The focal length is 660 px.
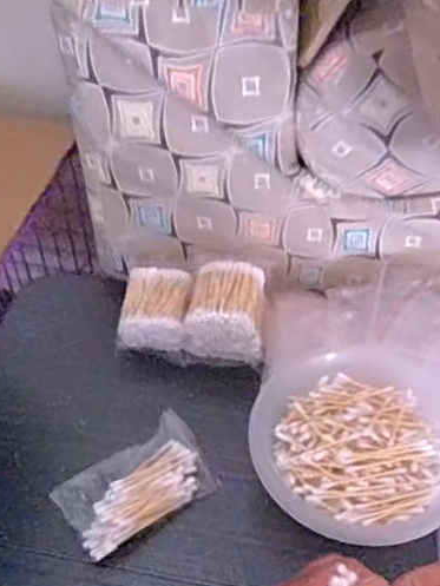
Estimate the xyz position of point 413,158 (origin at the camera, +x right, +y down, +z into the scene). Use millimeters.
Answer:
(162, -111, 557)

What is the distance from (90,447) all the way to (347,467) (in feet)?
0.712

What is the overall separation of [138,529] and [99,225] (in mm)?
300

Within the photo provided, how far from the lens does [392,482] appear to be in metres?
0.484

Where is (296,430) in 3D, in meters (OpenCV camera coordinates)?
(0.061, 0.109, 0.512)

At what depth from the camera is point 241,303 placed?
0.573 m

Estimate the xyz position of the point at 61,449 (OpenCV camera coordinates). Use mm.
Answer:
(-134, 133, 554)

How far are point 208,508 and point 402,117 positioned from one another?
1.139ft

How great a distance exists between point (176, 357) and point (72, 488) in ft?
0.542

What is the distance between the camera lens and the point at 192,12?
49.6 centimetres

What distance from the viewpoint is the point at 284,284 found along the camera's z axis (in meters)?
0.666

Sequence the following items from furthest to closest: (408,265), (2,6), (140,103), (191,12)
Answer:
1. (2,6)
2. (408,265)
3. (140,103)
4. (191,12)

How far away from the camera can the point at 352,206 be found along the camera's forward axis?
604 mm

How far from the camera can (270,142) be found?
1.787 ft

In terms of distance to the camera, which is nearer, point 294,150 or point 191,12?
point 191,12

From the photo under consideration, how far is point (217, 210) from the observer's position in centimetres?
61.7

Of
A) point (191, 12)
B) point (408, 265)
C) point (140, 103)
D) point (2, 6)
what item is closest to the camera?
point (191, 12)

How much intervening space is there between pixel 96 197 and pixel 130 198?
3.4 cm

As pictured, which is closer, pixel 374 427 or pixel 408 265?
pixel 374 427

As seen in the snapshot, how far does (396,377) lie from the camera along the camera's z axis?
551 millimetres

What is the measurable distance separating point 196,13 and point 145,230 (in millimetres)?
215

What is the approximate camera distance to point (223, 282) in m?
0.586

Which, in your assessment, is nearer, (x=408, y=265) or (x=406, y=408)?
(x=406, y=408)
